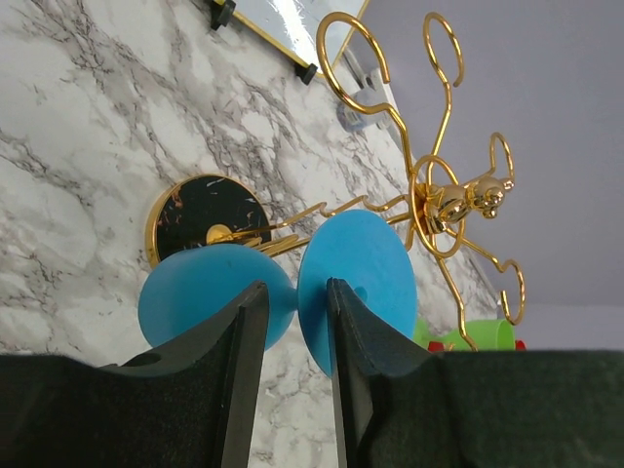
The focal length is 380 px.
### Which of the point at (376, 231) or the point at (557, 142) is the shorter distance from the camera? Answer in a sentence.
Of the point at (376, 231) and the point at (557, 142), the lower depth value goes to the point at (376, 231).

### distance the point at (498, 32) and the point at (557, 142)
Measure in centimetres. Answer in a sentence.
The real-world distance between the point at (498, 32) and the point at (557, 142) is approximately 22.7 cm.

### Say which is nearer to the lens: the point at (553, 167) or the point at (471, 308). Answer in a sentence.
Comparing the point at (553, 167) and the point at (471, 308), the smaller distance from the camera belongs to the point at (553, 167).

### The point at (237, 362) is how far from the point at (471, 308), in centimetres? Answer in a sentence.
In the real scene, the point at (471, 308) and the point at (237, 362) are separated by 95.1 cm, point to point.

